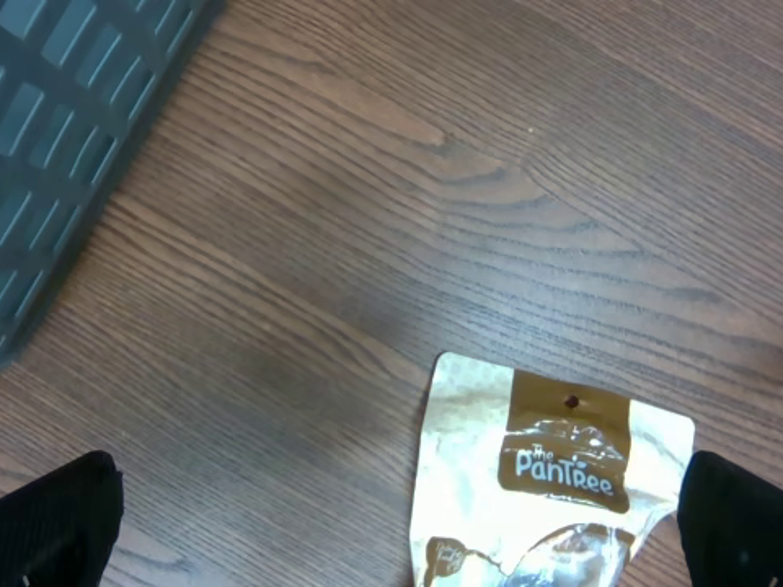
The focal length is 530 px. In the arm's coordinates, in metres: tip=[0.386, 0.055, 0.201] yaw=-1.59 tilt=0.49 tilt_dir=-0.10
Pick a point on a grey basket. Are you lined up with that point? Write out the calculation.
Grey basket: at (22, 83)
Spot straight below the gripper: (374, 365)
Offset right in the image ~ -0.119 m
Offset up in the image ~ 0.105 m
Image right, in the arm's axes = (cos(yaw), sin(yaw)) = (cos(-1.59), sin(-1.59)) = (-0.019, -1.000)
Image up, in the arm's axes = (-sin(yaw), cos(yaw)) = (1.000, -0.019)
Move = offset right * image right + offset up * image up = -0.119 * (-0.019, -1.000) + 0.105 * (1.000, -0.019) = (0.107, 0.117) m
Target = tip + move = (0.386, 0.055) + (0.107, 0.117) = (0.493, 0.172) m
Distance to move = sqrt(0.107**2 + 0.117**2) = 0.159 m
Lined up (within 0.02 m)? 0.159 >= 0.02, so no
